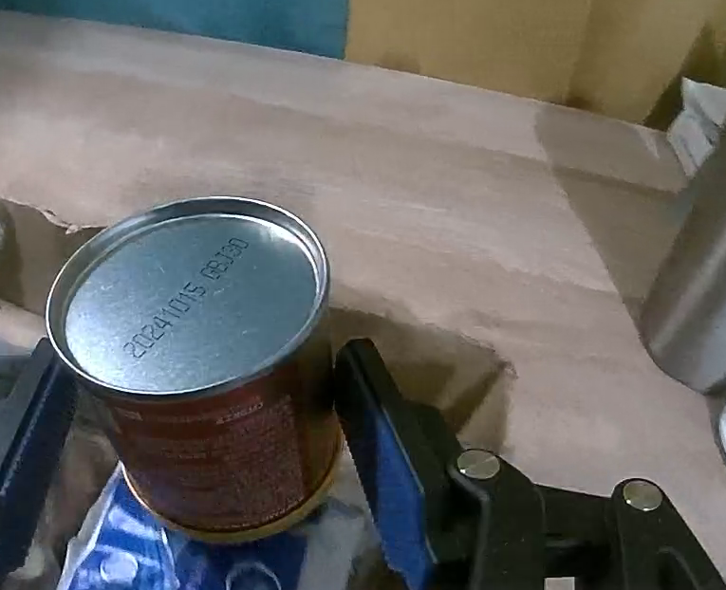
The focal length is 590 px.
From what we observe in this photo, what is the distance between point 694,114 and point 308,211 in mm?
288

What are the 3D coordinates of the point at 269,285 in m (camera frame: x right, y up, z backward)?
(-0.017, 0.002, -0.105)

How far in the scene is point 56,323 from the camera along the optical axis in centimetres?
9.5

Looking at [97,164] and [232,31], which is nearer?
[97,164]

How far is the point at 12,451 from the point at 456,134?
32.7 centimetres

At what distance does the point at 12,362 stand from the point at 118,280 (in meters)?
0.139

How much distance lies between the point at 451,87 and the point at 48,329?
1.160 feet

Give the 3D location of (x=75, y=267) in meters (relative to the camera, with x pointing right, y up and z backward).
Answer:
(-0.056, 0.004, -0.104)

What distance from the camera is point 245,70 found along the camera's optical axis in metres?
0.369

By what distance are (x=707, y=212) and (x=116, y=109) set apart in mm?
331

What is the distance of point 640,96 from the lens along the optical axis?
391 mm

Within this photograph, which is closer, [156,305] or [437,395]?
[156,305]

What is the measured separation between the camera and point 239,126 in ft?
1.085

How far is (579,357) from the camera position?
0.865 feet

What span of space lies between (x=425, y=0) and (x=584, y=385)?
0.815 ft

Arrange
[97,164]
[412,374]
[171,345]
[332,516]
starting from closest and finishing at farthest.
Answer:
[171,345] → [332,516] → [412,374] → [97,164]

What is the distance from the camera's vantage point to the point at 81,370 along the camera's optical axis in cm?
8.9

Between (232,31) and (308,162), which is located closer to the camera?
(308,162)

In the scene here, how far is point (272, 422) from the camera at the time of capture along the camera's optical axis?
3.97 inches

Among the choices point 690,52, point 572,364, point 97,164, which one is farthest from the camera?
point 690,52

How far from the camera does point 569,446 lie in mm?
235

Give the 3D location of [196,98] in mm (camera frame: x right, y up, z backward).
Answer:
(-102, 123, -341)

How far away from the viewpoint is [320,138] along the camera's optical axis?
334 millimetres
